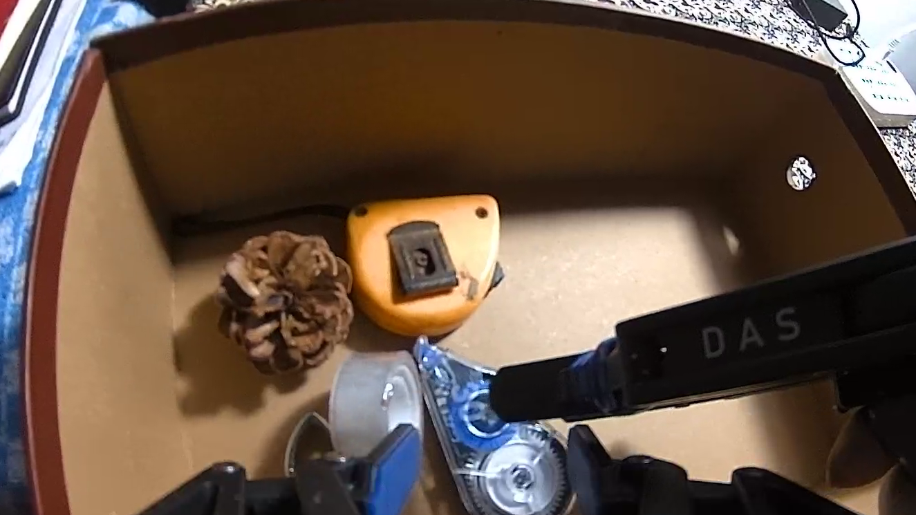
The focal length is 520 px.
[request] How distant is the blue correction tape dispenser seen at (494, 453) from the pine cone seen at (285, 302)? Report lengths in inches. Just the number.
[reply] 4
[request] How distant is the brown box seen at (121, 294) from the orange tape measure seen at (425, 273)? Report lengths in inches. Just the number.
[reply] 4
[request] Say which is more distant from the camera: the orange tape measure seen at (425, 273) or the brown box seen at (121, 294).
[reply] orange tape measure
